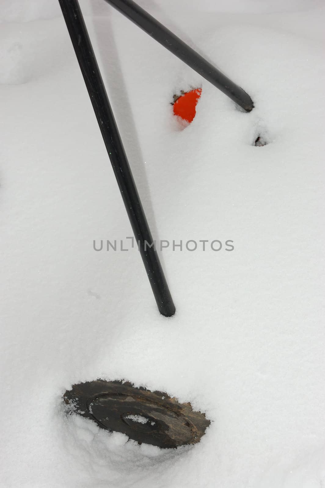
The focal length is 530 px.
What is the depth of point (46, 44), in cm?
111.3
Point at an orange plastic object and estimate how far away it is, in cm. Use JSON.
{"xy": [187, 105], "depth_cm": 97.3}
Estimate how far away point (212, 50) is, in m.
0.970
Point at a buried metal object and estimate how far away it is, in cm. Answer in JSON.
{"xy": [136, 413], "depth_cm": 84.5}
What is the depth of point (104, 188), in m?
0.941
